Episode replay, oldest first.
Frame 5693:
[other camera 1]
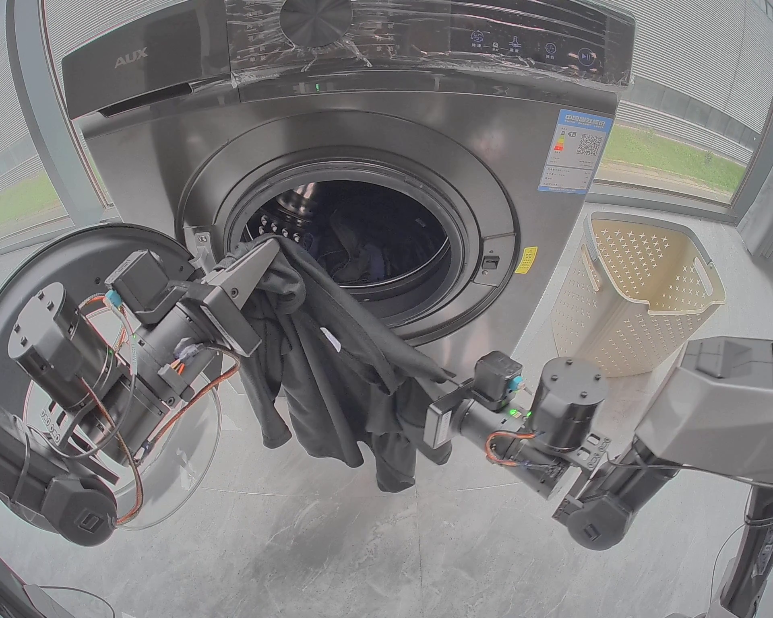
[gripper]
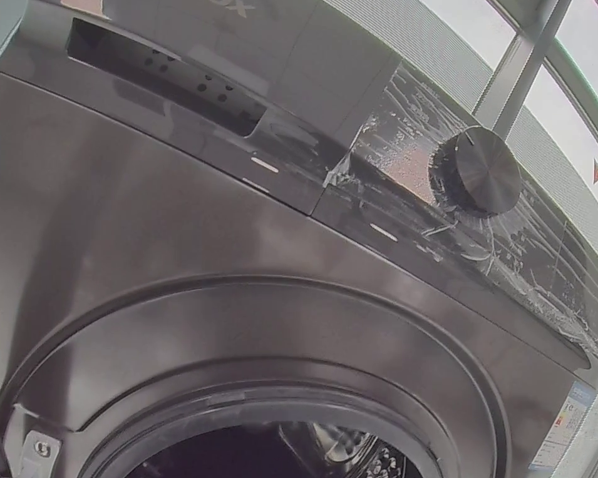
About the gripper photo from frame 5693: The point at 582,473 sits 93.6 centimeters from the camera.
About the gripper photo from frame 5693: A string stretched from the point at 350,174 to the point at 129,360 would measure 15.6 centimeters.
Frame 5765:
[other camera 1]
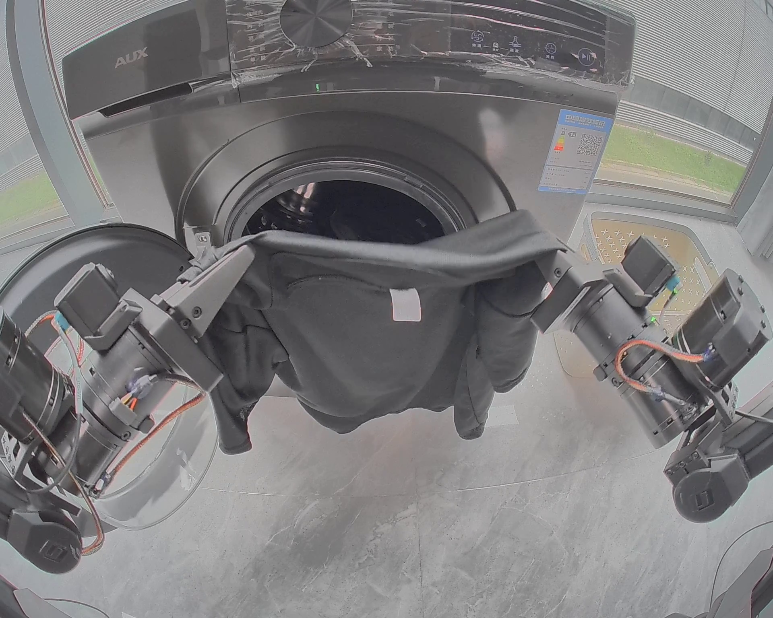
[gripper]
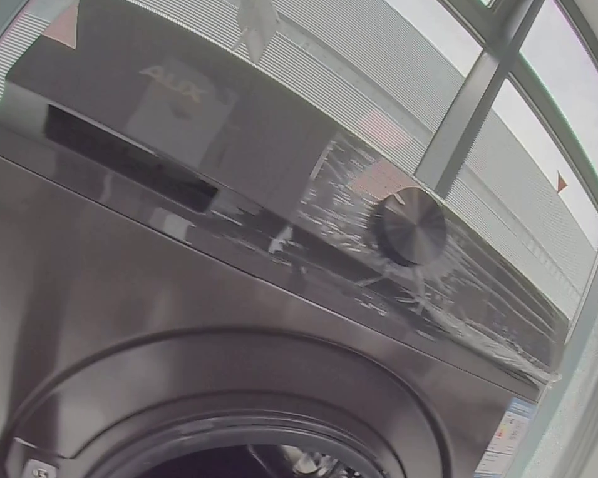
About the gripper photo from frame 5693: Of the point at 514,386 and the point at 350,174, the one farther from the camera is the point at 514,386.
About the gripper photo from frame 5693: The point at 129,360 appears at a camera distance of 17.1 centimeters.
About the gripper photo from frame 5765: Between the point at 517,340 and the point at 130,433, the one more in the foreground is the point at 130,433.
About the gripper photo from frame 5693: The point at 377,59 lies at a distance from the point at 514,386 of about 26.4 centimeters.
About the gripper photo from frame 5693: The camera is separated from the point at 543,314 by 20.6 centimeters.
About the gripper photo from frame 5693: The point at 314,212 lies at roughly 17.9 centimeters from the camera.
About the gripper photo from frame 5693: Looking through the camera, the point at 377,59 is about 18.7 centimeters away.
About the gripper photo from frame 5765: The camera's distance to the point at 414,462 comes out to 25.1 centimeters.
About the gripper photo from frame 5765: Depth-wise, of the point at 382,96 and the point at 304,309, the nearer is the point at 304,309.
